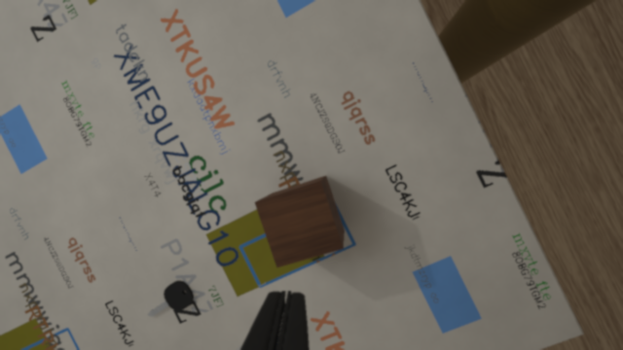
**How far back from the lens is the surface at (x=560, y=255) (centimeters)? Number only.**
93.0

**How far back from the lens is the key at (x=175, y=297) (centimeters)? Number only.**
27.4

**How far back from the lens is the block at (x=301, y=222) (centimeters)? Number only.**
20.7

**How far back from the lens is the surface at (x=509, y=296) (centimeters)? Number only.**
24.0

